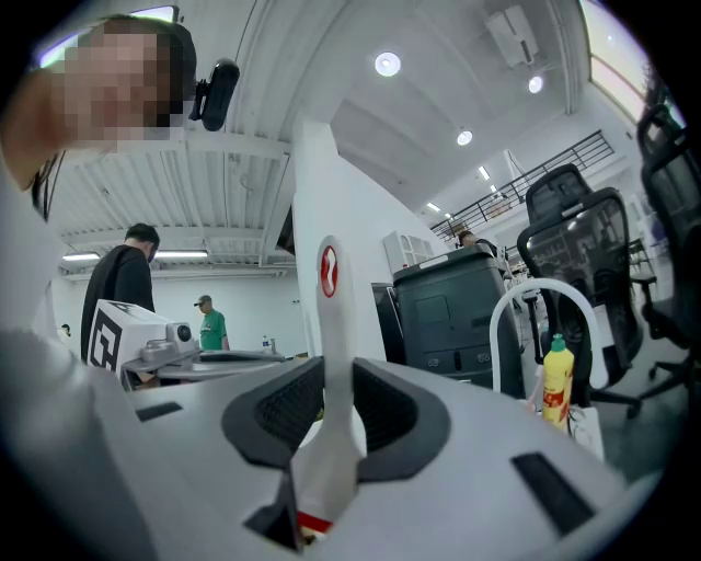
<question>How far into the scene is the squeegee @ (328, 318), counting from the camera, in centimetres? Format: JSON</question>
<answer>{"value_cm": 10.6}</answer>
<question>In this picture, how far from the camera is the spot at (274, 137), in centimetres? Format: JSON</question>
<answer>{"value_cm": 125.8}</answer>
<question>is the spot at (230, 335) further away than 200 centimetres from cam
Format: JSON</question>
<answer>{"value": true}</answer>
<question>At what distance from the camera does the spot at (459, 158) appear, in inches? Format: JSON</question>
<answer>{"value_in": 149.1}</answer>
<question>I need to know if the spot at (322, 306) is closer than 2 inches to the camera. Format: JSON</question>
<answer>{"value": false}</answer>
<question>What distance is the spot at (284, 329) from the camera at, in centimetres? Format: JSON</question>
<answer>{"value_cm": 354.6}</answer>
